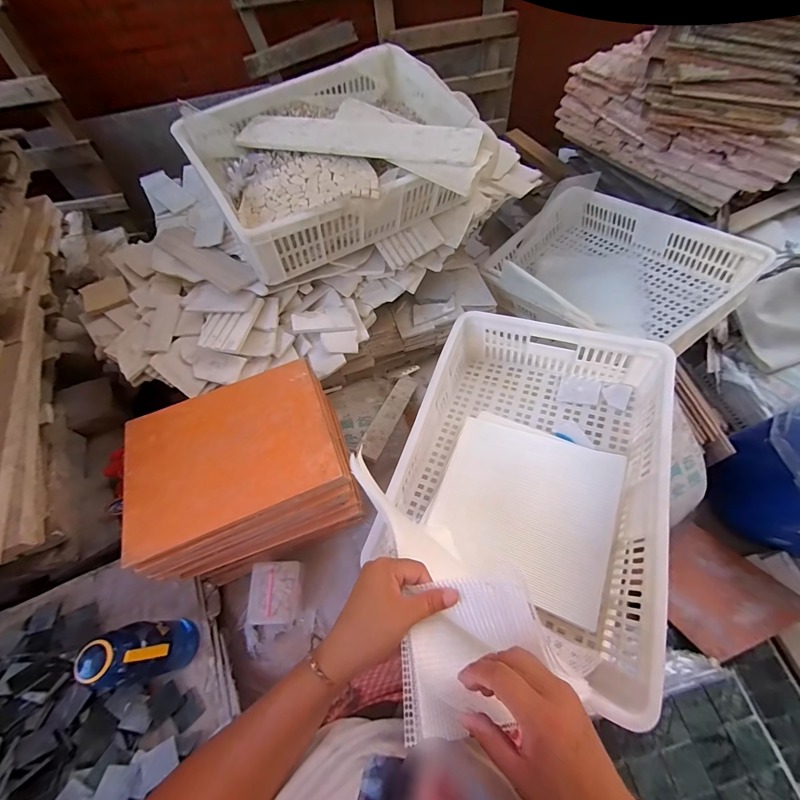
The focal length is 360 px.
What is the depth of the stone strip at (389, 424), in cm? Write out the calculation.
Endpoints: (411, 376), (365, 459)
Real size ≈ 26.8 cm
Size in the image = √((411 - 365)² + (459 - 376)²) = 95 px
Distance from the camera = focal length · real size / size in the image = 360 · 26.8 / 95 = 101.6 cm
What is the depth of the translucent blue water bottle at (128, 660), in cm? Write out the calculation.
Endpoints: (73, 670), (200, 635)
Real size ≈ 24.0 cm
Size in the image = √((200 - 73)² + (670 - 635)²) = 132 px
Distance from the camera = focal length · real size / size in the image = 360 · 24.0 / 132 = 65.5 cm
